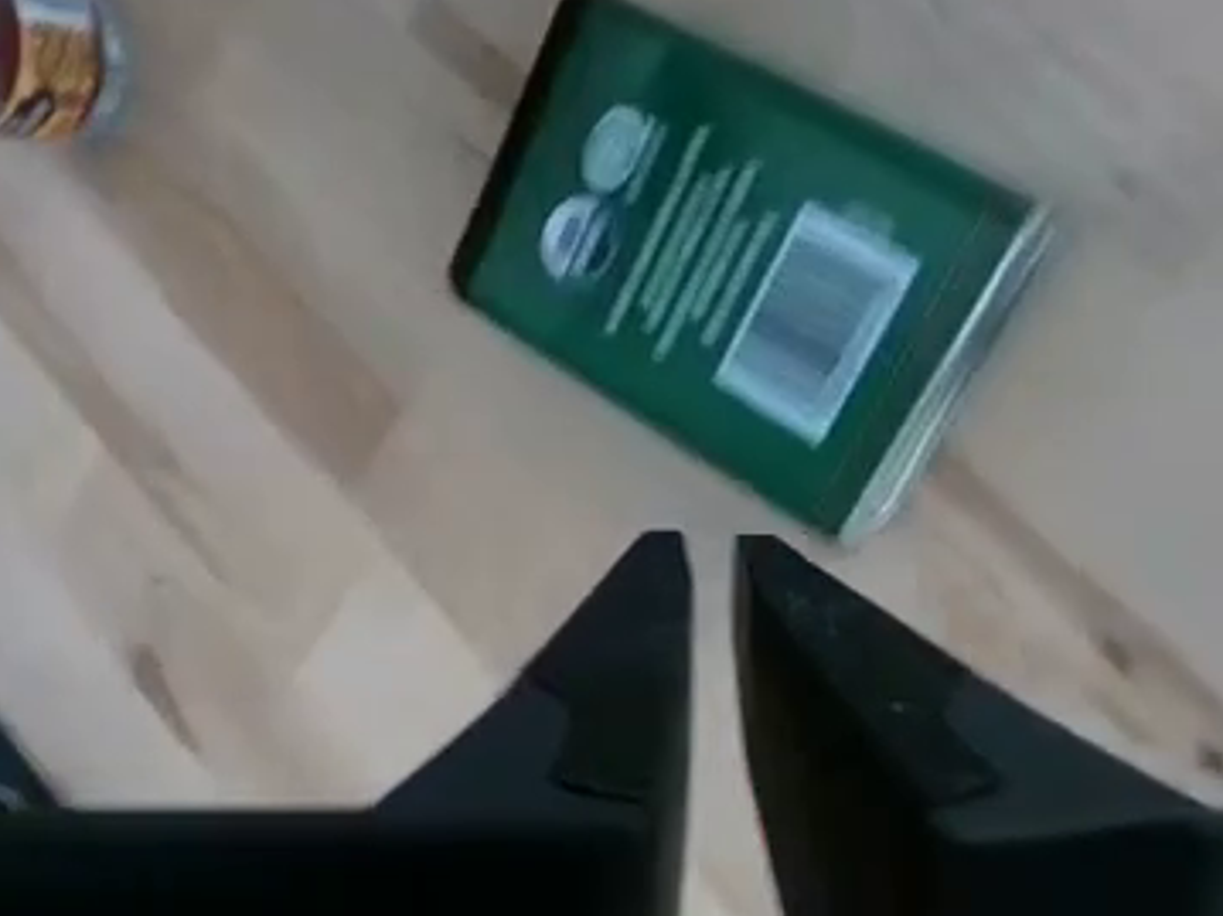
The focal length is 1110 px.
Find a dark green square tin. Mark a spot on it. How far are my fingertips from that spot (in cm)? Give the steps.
Where the fingertips would meet: pixel (719, 578), depth ~ 10.9 cm
Dark green square tin: pixel (730, 246), depth ~ 16.3 cm
Forward = object depth - fingertip depth = 16.3 - 10.9 = 5.4 cm
Right of the fingertips ~ 0.7 cm
Down from the fingertips ~ -4.0 cm
Straight-line distance = sqrt(forward**2 + right**2 + down**2) = sqrt(5.4**2 + 0.7**2 + (-4.0)**2) = 6.8 cm
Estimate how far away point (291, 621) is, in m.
0.254
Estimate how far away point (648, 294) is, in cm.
17.0
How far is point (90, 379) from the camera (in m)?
0.279
